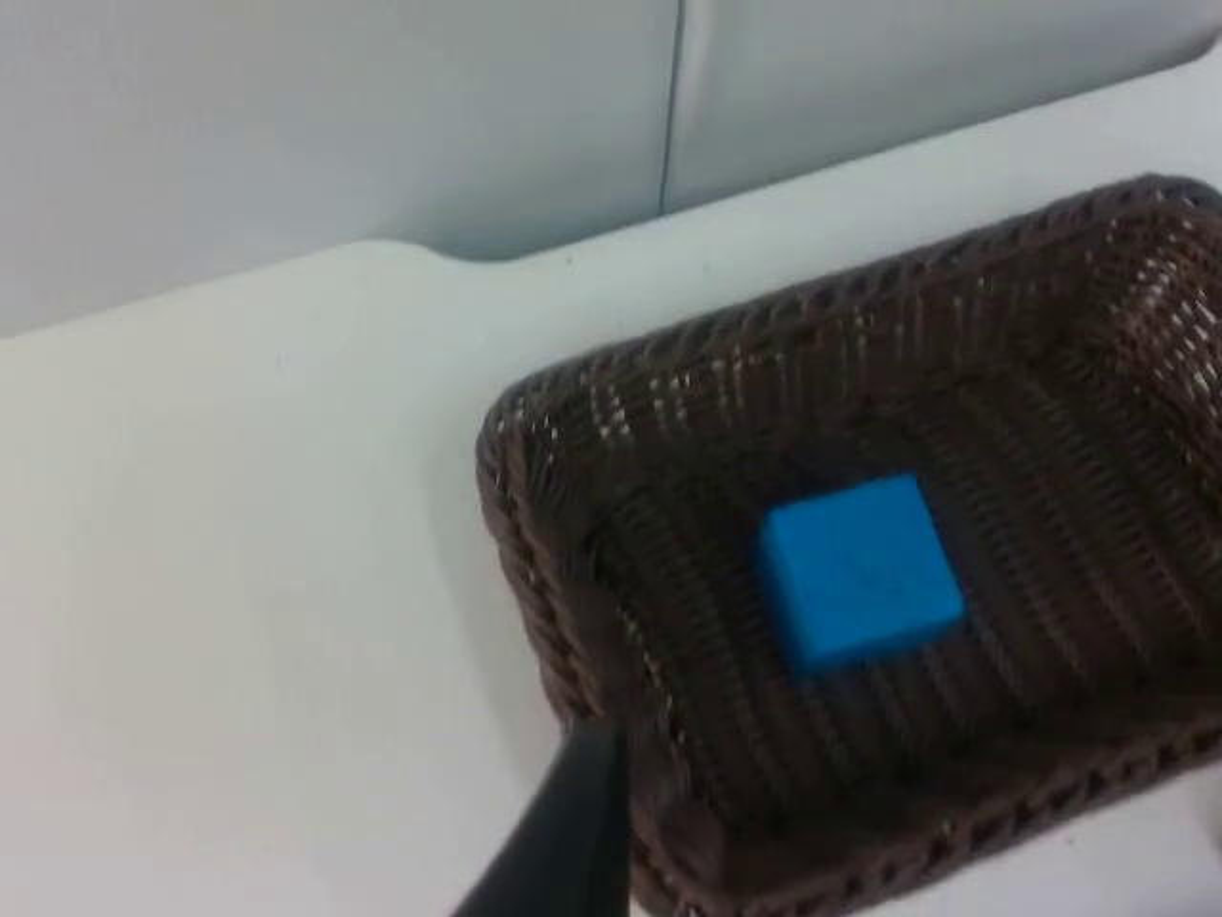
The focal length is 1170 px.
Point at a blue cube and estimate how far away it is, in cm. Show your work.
Position in the image: (860, 566)
Edges: (772, 596), (941, 550)
Apparent size = sqrt((941 - 772)**2 + (596 - 550)**2) = 175 px
Real size ~ 5.4 cm
Depth = focal length * real size / apparent size = 1170 * 5.4 / 175 = 36.1 cm
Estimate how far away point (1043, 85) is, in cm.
56.5
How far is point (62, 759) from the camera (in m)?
0.41
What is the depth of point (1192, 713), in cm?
36.0
